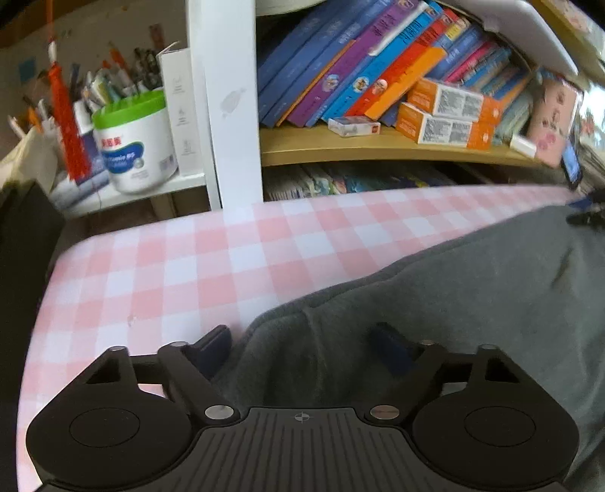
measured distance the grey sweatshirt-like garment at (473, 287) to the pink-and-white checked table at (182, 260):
21.5 cm.
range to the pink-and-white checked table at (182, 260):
20.0 cm.
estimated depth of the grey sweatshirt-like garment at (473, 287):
17.4 cm.
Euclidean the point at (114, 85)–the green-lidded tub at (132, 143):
13.9 cm.
